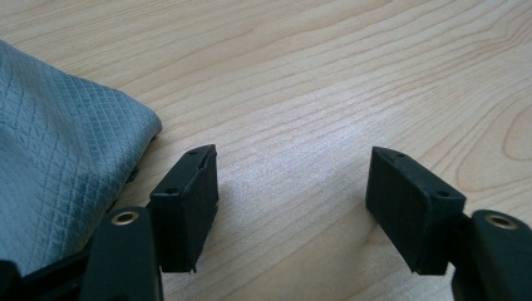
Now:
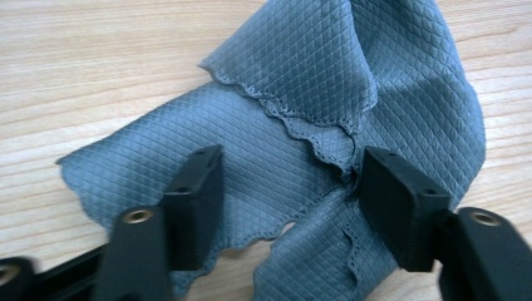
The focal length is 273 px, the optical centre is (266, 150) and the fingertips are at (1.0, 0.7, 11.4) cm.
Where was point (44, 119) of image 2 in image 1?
out of view
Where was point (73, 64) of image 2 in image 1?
out of view
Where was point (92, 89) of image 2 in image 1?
out of view
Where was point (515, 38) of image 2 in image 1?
[249, 38]
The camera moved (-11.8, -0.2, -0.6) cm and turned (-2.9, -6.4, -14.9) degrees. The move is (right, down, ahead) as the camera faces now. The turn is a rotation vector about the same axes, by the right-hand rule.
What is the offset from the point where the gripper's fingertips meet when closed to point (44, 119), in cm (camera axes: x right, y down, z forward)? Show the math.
Match in image 1: out of view, so can't triangulate
Depth ≈ 12.3 cm
Right of the camera = (x - centre x) · depth / focal length = (44 - 266) · 12.3 / 273 = -10.0 cm
Down from the camera = (y - centre y) · depth / focal length = (119 - 150) · 12.3 / 273 = -1.4 cm
Offset = (right, down, depth) - fingertips = (-10.0, -1.4, 12.3) - (1.0, 0.7, 11.4) = (-11.0, -2.1, 0.9) cm
Would the fingertips close on that exact spot? no
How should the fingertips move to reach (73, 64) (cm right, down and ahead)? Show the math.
Match in image 1: out of view, so can't triangulate
Depth ≈ 13.9 cm
Right of the camera = (x - centre x) · depth / focal length = (73 - 266) · 13.9 / 273 = -9.8 cm
Down from the camera = (y - centre y) · depth / focal length = (64 - 150) · 13.9 / 273 = -4.4 cm
Offset = (right, down, depth) - fingertips = (-9.8, -4.4, 13.9) - (1.0, 0.7, 11.4) = (-10.8, -5.1, 2.5) cm
Would the fingertips close on that exact spot? no
